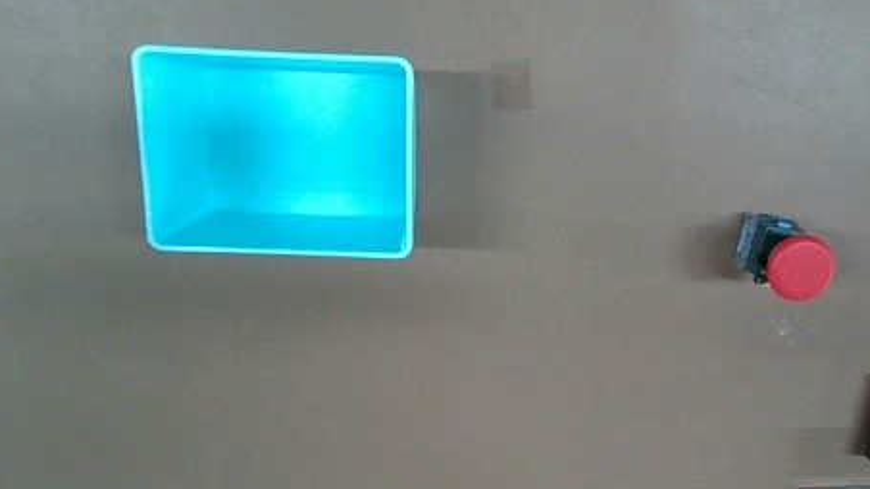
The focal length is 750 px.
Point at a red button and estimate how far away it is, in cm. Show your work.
Location: (799, 262)
Edges: (767, 266), (834, 266)
Apparent size = 834 - 767 = 67 px
True size ~ 3.8 cm
Distance from the camera = focal length * true size / apparent size = 750 * 3.8 / 67 = 42.5 cm
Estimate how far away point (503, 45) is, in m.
0.452
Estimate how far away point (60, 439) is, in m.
0.505
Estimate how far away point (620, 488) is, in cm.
53.4
